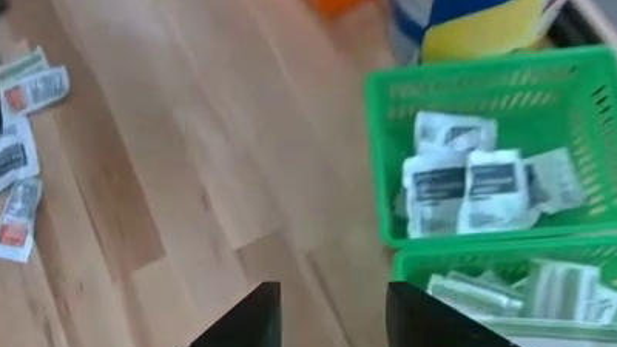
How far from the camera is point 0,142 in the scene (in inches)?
15.19

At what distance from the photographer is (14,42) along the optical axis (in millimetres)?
419

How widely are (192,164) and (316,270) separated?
12.2 cm

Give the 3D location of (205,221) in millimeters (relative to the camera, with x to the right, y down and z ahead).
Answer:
(-74, 35, 354)

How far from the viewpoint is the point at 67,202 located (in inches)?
14.43

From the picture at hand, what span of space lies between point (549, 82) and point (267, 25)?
0.21 meters

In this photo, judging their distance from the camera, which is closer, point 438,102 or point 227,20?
point 438,102

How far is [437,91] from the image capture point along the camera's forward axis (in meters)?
0.34

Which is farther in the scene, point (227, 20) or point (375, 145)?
point (227, 20)

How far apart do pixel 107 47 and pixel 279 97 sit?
15.3cm

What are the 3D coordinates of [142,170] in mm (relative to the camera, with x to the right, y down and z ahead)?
(-124, -2, 371)

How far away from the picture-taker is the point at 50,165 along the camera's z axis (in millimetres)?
378

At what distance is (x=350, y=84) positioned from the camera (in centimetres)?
38.1

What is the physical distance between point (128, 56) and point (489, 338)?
0.39 metres

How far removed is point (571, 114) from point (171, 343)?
312 millimetres

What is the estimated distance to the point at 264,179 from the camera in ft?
1.18

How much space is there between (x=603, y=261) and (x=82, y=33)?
1.369 feet

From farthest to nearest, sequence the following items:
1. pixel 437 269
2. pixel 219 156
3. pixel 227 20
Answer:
1. pixel 227 20
2. pixel 219 156
3. pixel 437 269

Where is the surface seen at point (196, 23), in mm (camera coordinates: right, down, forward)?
(-91, -120, 410)

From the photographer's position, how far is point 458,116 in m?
0.35

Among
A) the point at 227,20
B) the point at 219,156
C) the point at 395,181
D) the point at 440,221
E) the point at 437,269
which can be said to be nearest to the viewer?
the point at 437,269

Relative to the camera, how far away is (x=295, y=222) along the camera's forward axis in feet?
1.14
